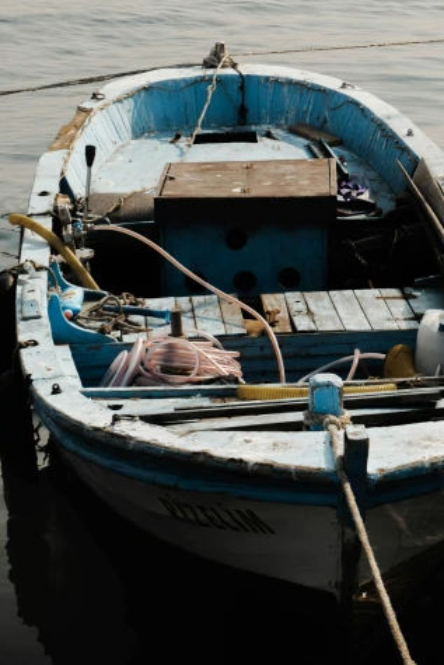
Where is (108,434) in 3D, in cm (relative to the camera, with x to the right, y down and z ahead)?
(-43, 38, 492)

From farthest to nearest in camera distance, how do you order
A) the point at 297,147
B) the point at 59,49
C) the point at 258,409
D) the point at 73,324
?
the point at 59,49 → the point at 297,147 → the point at 73,324 → the point at 258,409

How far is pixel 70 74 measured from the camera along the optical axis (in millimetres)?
14417

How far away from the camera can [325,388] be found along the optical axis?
16.0ft

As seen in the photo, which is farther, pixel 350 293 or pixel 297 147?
pixel 297 147

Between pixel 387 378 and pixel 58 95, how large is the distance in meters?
8.86

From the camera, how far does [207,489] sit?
4.72 m

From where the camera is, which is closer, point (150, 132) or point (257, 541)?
point (257, 541)

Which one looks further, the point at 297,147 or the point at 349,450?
the point at 297,147

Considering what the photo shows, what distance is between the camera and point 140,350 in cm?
586

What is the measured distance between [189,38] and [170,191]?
8.69 metres

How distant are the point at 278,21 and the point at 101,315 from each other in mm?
10302

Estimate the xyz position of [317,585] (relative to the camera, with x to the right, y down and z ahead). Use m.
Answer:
(0.36, 0.95, 4.91)

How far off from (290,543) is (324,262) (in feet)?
8.64

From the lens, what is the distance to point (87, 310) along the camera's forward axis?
6499 mm

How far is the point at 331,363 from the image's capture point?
6.00m

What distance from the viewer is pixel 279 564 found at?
497 centimetres

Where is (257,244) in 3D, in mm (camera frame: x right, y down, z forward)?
(194, -489, 7177)

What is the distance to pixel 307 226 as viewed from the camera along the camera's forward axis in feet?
23.2

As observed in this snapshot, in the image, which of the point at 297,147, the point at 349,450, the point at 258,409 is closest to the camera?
the point at 349,450

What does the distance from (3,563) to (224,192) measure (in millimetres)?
2306

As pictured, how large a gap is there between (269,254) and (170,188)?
0.67m

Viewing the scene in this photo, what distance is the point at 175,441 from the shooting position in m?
4.77
